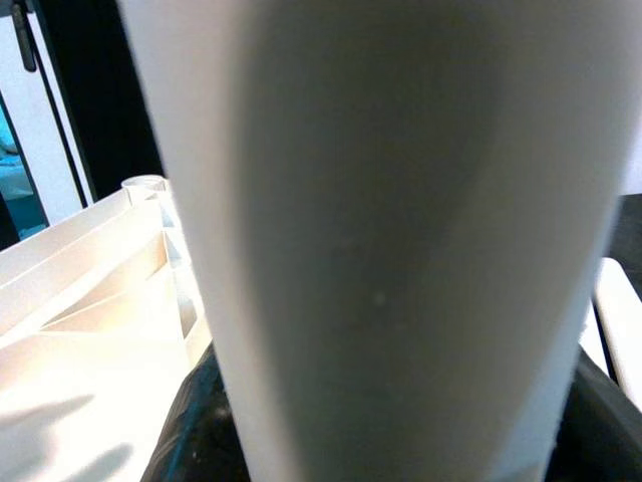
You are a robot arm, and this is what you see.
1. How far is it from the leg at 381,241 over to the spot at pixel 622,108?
30 mm
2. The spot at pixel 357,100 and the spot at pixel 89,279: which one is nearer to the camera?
the spot at pixel 357,100
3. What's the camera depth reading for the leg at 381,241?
42 mm
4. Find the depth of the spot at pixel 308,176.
40 mm
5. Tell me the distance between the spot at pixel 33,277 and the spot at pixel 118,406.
157 mm
